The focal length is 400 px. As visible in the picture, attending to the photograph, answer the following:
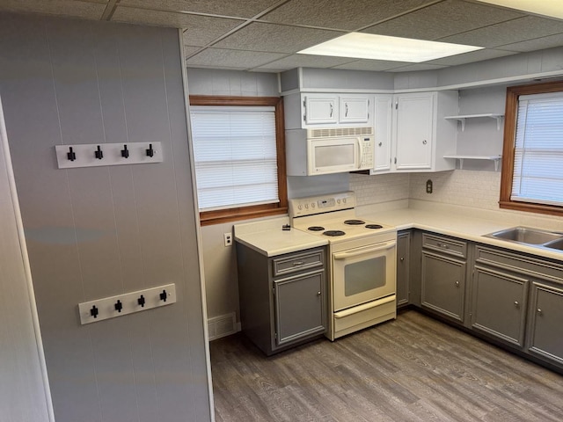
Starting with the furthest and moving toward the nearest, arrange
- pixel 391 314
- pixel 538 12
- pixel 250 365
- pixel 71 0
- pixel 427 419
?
pixel 391 314
pixel 250 365
pixel 427 419
pixel 538 12
pixel 71 0

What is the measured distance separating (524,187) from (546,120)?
0.60 meters

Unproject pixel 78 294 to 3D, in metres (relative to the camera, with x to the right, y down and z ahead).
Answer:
(-0.95, 0.39, 1.85)

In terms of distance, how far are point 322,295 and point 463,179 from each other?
1.94 m

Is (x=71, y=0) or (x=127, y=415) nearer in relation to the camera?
(x=71, y=0)

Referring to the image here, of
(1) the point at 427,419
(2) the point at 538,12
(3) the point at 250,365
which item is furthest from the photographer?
(3) the point at 250,365

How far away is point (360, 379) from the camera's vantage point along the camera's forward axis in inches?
114

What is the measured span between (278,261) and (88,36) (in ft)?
6.36

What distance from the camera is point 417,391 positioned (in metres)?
2.73

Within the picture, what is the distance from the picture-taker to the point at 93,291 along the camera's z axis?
1886 mm

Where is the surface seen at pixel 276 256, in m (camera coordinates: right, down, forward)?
(-0.04, 0.35, 3.04)

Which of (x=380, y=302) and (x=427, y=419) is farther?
(x=380, y=302)

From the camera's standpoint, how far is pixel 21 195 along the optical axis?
5.54 ft

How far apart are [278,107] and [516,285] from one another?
241 cm

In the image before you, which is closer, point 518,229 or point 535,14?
point 535,14

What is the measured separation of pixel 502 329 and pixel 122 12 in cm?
332

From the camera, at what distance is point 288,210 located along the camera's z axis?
12.2ft

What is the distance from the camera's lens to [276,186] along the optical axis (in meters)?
3.71

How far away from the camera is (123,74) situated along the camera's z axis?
5.98 ft

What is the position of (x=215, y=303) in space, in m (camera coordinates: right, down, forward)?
(-0.58, 0.82, 3.52)

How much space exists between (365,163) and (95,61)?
250 cm

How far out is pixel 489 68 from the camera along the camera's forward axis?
3297 mm

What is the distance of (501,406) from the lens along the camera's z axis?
8.34 feet
